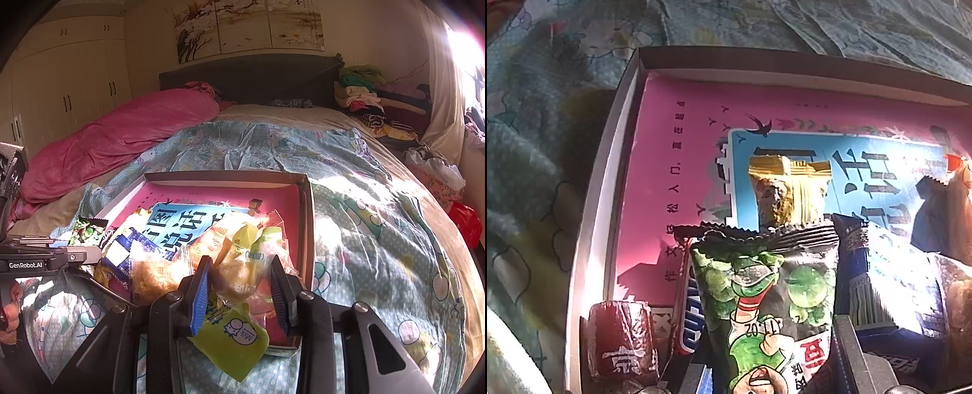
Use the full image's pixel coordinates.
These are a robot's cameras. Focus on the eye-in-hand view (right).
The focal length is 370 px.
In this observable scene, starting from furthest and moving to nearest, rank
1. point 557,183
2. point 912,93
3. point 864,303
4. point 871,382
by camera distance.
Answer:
point 912,93, point 557,183, point 864,303, point 871,382

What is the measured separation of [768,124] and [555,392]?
194 millimetres

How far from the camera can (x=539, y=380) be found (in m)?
0.105

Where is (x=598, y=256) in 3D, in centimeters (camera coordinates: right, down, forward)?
(-5.9, 2.5, 15.8)

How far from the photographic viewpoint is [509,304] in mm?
145

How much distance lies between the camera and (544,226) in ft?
0.563

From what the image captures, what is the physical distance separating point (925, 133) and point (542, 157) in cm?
26.1

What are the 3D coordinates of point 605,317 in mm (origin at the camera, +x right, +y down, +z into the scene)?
(-46, 42, 125)

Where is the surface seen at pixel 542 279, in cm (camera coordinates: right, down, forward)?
(-8.8, 3.6, 15.5)

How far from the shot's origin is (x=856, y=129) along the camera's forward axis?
243 millimetres

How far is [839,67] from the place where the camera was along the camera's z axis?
0.847 ft

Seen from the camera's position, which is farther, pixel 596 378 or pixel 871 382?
pixel 596 378

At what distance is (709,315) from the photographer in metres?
0.098

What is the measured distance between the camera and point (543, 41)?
304 mm

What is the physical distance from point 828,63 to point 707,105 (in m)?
0.095

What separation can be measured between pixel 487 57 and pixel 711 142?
0.243m

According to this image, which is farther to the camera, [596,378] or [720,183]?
[720,183]

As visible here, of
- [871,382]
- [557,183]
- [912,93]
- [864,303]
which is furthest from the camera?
[912,93]

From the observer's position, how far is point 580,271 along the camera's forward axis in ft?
0.440

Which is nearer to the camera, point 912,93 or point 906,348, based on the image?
point 906,348

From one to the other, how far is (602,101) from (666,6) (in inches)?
6.74

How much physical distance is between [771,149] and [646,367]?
14.7 centimetres

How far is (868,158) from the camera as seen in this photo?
22.4 centimetres
